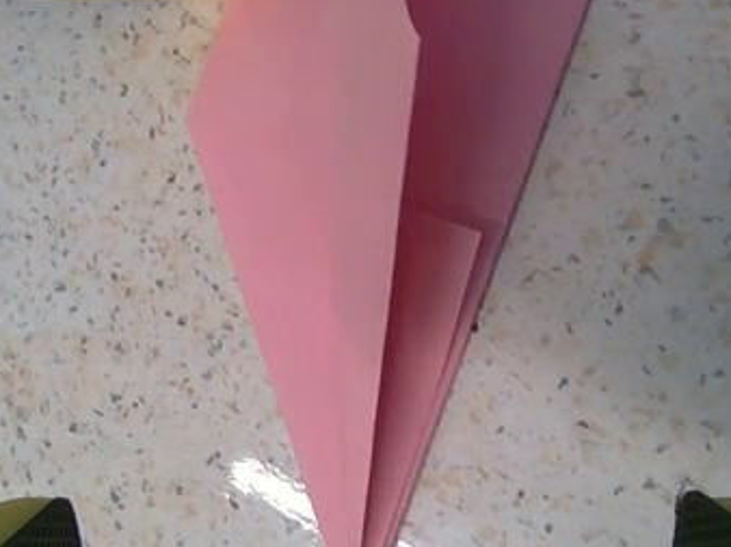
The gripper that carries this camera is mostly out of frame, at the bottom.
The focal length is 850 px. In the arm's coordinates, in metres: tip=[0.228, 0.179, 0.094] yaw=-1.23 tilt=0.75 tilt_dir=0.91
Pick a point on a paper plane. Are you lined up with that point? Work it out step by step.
Paper plane: pixel (388, 132)
Where the gripper would land if it went straight down: (575, 456)
Error right in the picture ~ -0.038 m
Error up in the picture ~ 0.071 m
Picture right, in the arm's axes = (cos(yaw), sin(yaw)) = (cos(-1.23), sin(-1.23)) = (0.334, -0.942)
Picture up, in the arm's axes = (-sin(yaw), cos(yaw)) = (0.942, 0.334)
Move = error right * picture right + error up * picture up = -0.038 * (0.334, -0.942) + 0.071 * (0.942, 0.334) = (0.054, 0.060) m
New position = tip + move = (0.228, 0.179) + (0.054, 0.060) = (0.282, 0.239) m
Length of the move = sqrt(0.054**2 + 0.060**2) = 0.081 m
Lined up (within 0.02 m)? 0.081 >= 0.02, so no
